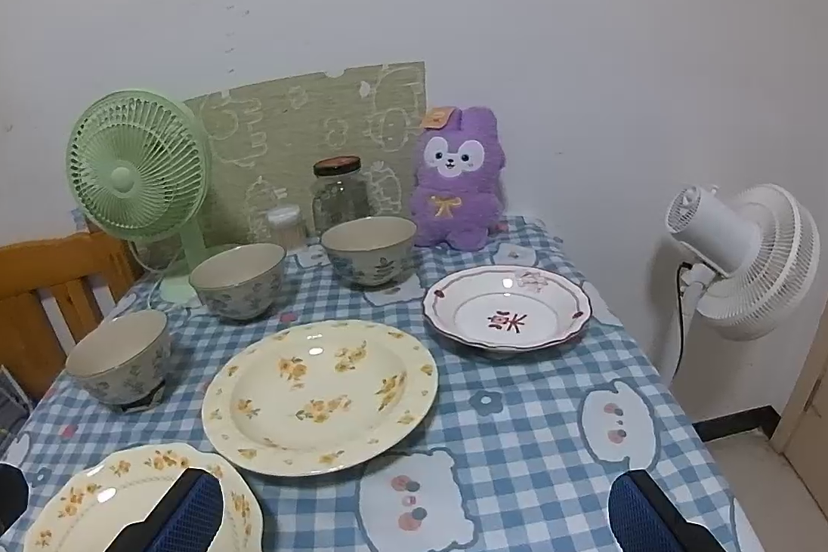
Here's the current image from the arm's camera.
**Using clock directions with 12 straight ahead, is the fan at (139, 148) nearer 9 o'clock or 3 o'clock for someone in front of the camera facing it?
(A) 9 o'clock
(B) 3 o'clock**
B

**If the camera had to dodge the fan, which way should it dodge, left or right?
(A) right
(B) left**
A

